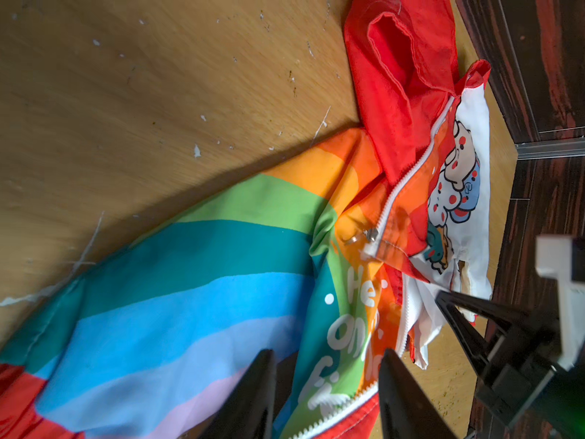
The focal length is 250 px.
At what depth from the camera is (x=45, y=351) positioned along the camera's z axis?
12.3cm

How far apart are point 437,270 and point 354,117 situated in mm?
211

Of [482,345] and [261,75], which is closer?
[261,75]

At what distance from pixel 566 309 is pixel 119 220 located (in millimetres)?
303

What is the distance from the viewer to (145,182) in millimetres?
157

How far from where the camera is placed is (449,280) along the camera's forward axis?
317 mm

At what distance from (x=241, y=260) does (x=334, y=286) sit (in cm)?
7.4

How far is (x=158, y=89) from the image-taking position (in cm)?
15.7

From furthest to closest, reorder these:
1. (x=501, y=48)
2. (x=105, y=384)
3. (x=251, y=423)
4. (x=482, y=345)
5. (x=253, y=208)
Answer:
(x=501, y=48), (x=482, y=345), (x=253, y=208), (x=105, y=384), (x=251, y=423)

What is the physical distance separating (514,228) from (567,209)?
115 millimetres

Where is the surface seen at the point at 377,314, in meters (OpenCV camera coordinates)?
(0.083, 0.086, 0.227)

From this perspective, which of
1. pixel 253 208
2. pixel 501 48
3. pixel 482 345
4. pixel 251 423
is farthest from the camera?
pixel 501 48

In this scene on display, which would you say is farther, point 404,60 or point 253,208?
point 404,60

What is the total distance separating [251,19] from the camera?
0.599 ft

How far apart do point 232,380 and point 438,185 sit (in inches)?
12.59

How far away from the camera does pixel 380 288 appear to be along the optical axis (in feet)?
0.682

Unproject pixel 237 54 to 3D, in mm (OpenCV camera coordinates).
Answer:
(-37, -106, 179)

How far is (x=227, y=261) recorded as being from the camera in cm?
17.1

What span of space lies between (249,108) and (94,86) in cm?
8.4

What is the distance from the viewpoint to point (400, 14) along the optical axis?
8.76 inches

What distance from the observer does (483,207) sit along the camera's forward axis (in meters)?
0.388

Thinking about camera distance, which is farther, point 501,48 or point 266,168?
point 501,48

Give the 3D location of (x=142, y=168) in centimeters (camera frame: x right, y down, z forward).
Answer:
(-8.5, -2.7, 15.6)
